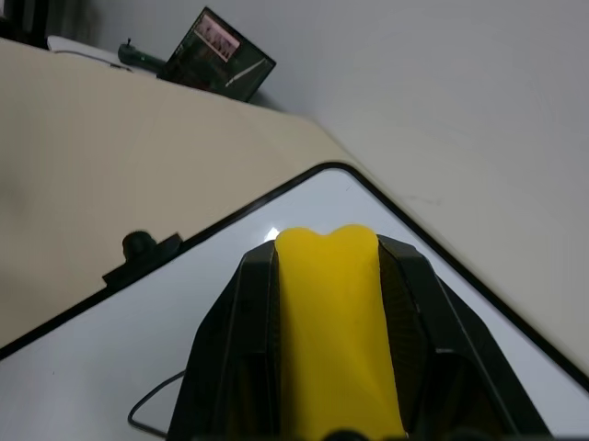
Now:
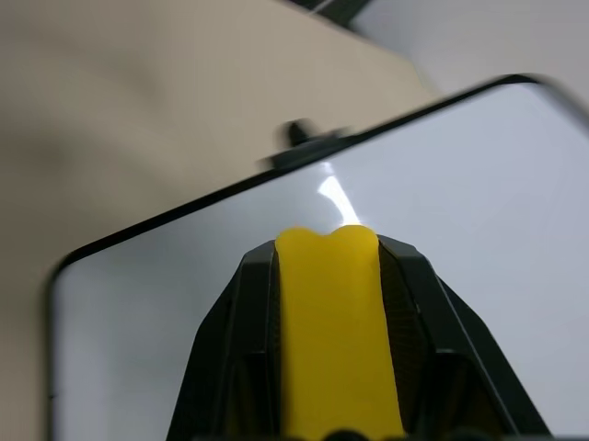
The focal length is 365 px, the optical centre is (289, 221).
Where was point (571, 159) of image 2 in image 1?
hidden
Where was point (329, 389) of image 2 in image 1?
moved
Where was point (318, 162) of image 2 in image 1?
[153, 269]
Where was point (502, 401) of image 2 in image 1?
on the gripper
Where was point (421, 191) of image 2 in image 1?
hidden
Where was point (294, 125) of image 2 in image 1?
[129, 237]
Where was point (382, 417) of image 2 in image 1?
moved
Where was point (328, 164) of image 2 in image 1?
[161, 271]
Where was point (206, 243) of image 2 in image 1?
[39, 372]
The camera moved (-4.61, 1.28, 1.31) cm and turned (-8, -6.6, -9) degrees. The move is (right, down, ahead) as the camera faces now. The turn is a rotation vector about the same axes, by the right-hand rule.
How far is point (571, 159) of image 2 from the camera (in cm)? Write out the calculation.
In image 1: hidden, so can't triangulate
Estimated depth ≈ 11.9 cm
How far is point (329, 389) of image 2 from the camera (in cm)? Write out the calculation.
In image 1: it moved, so can't triangulate
Estimated depth ≈ 7.7 cm
